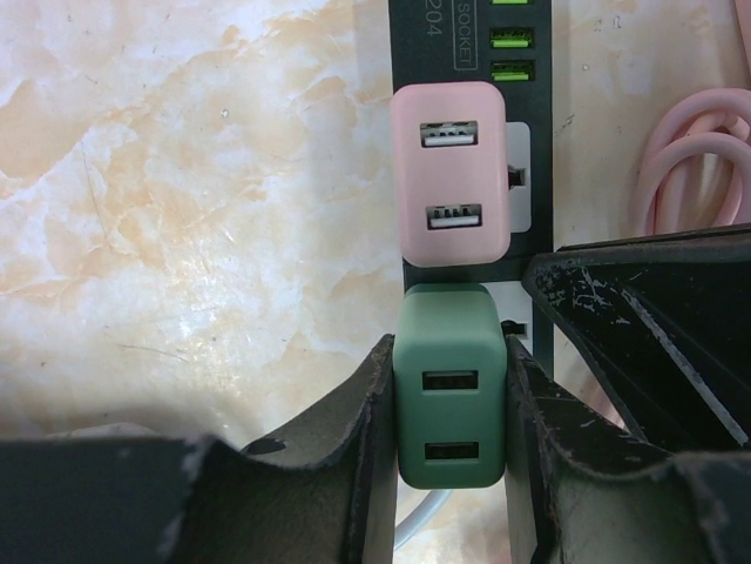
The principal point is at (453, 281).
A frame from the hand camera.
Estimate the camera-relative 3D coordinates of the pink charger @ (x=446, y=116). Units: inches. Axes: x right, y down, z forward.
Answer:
(-0.1, -1.4, 4.3)
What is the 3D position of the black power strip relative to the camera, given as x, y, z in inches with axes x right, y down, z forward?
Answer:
(0.1, -2.8, 5.8)
